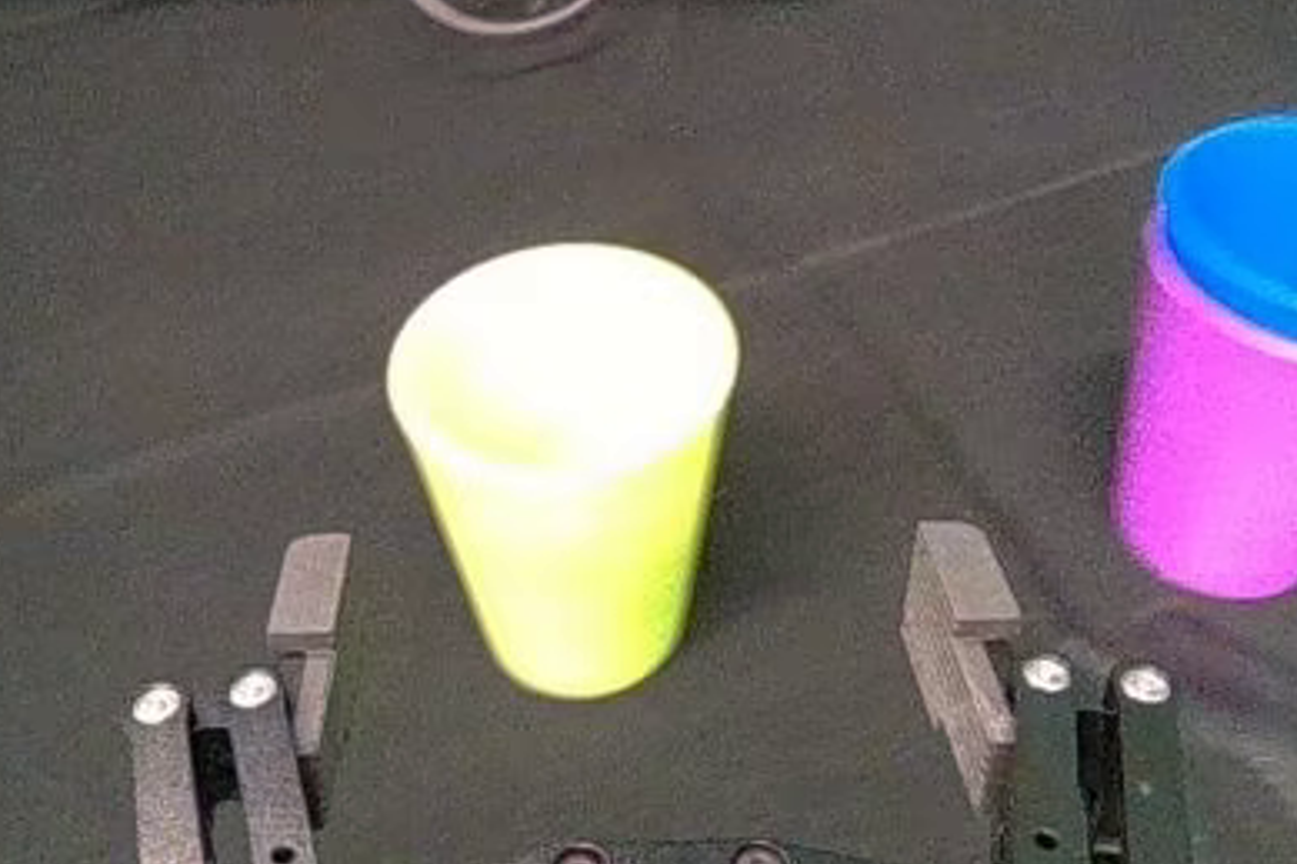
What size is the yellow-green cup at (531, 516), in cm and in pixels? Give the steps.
True size ~ 9.5 cm
Edges: (502, 664), (587, 245)
Size in pixels = sqrt((587 - 502)**2 + (664 - 245)**2) = 428 px
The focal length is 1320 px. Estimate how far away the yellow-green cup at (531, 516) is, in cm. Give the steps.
Depth = focal length * true size / size in pixels = 1320 * 9.5 / 428 = 29.3 cm
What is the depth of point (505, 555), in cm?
24.8
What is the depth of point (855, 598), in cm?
30.0
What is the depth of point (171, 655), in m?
0.301
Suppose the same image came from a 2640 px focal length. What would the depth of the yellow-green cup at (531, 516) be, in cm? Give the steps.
Depth = focal length * true size / size in pixels = 2640 * 9.5 / 428 = 58.6 cm
